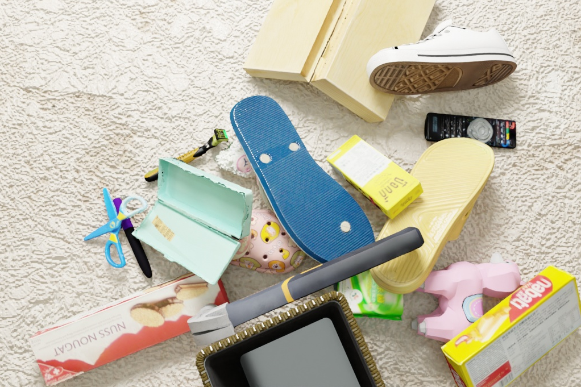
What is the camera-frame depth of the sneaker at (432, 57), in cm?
77.4
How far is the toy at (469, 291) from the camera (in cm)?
72.9
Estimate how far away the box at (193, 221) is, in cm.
73.0
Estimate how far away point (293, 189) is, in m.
0.725
